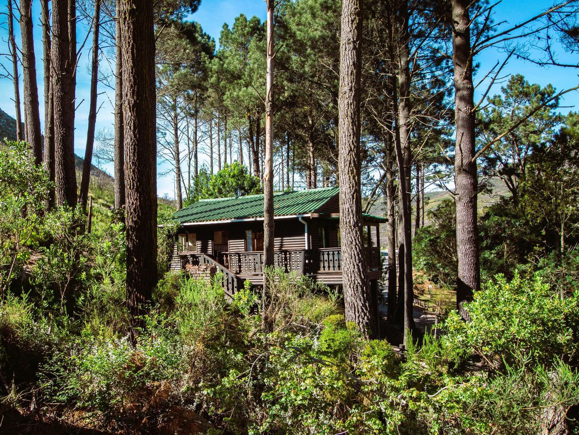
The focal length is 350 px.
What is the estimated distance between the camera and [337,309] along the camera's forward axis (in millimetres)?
9734

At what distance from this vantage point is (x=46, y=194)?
7.19m

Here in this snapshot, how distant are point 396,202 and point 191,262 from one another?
1676 centimetres

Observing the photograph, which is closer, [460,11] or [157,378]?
[157,378]

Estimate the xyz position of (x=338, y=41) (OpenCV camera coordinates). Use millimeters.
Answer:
(2269, -8086, 16062)

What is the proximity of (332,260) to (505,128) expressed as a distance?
15624mm

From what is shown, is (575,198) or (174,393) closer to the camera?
(174,393)

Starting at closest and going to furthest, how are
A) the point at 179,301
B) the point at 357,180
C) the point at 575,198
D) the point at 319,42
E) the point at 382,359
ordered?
the point at 382,359
the point at 179,301
the point at 357,180
the point at 575,198
the point at 319,42

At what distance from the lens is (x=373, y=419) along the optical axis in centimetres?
346

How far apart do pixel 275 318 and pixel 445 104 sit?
14.4 meters

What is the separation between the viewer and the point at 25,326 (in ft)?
17.2

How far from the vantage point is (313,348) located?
425 centimetres

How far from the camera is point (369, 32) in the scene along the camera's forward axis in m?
12.0

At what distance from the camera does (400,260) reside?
544 inches

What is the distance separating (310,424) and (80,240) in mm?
6009

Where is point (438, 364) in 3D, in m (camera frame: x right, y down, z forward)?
(1.85, 1.82, 4.34)

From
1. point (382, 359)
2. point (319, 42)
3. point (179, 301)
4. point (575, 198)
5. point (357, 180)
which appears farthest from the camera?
point (319, 42)

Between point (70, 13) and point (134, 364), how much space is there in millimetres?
13363

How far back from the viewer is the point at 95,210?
64.4ft

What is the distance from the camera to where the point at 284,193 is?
58.9 ft

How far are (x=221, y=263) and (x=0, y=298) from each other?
9.13 m

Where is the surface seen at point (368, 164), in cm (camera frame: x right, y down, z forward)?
(514, -347, 2273)

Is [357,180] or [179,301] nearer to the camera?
[179,301]
